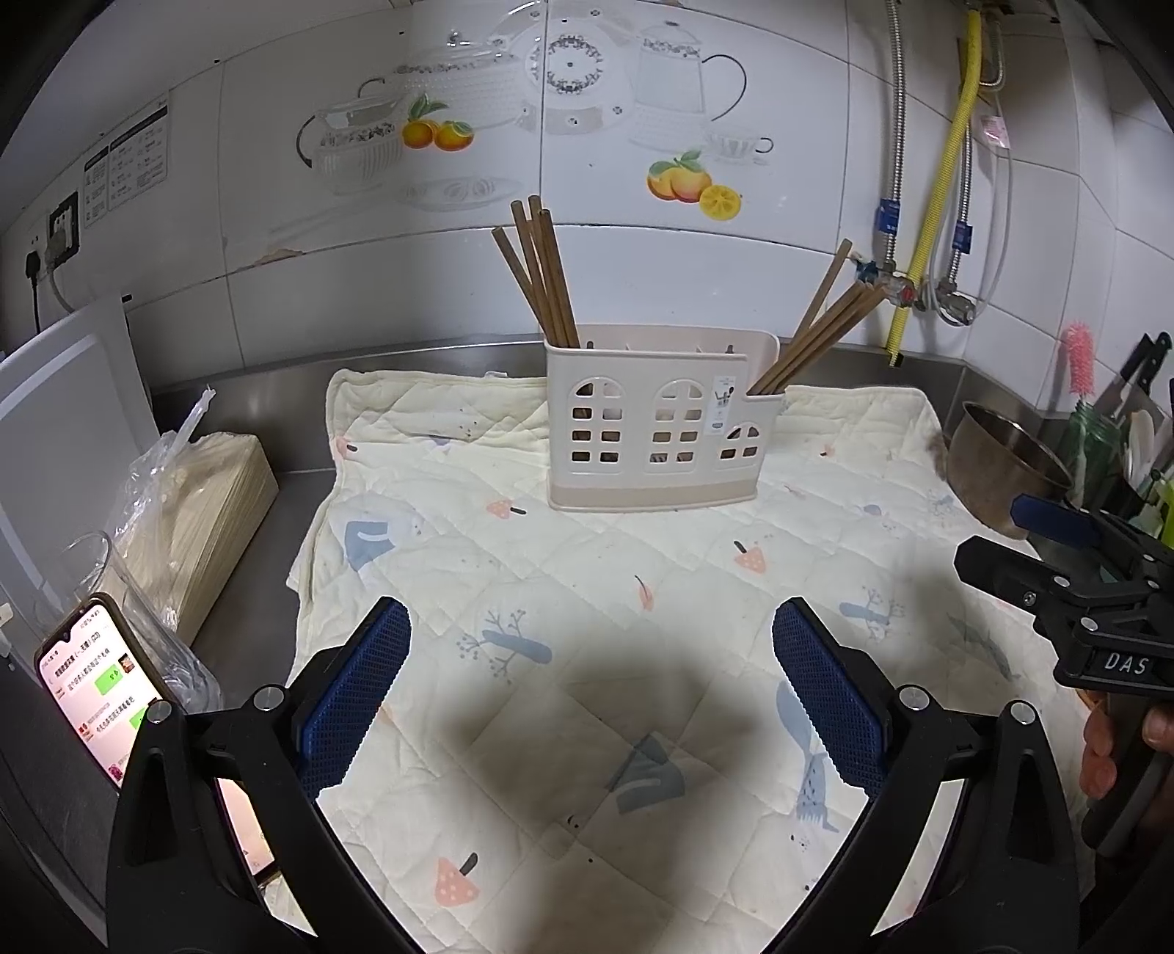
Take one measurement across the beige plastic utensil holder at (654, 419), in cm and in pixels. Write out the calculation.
True span ≈ 15.4 cm
Edges: (664, 326), (664, 508)
Span in pixels = 508 − 326 = 182 px
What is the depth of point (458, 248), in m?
0.36
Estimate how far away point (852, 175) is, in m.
0.36
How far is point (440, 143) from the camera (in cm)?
30.3
